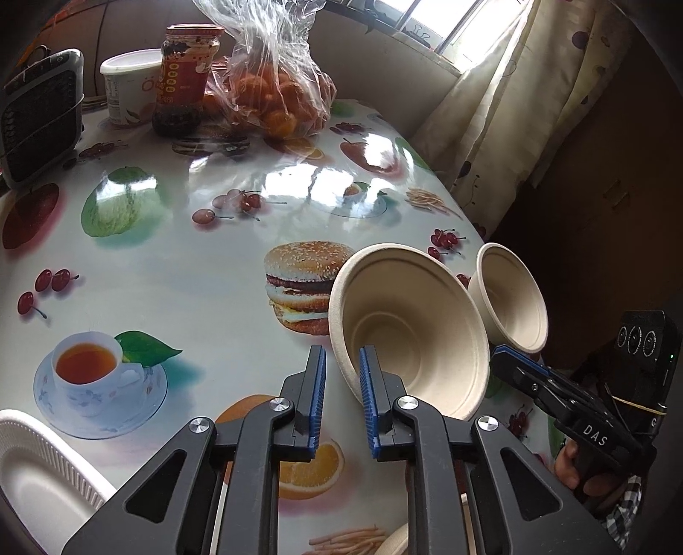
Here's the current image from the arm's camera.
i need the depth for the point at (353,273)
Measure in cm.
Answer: I'd estimate 15.5 cm.
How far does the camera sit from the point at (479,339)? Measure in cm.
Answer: I'd estimate 18.0 cm.
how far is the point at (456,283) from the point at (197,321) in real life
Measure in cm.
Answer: ~18.9 cm
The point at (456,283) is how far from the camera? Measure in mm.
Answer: It's 193 mm away.
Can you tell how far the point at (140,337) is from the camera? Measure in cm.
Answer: Its depth is about 12.5 cm.
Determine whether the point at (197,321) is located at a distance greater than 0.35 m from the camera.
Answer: no
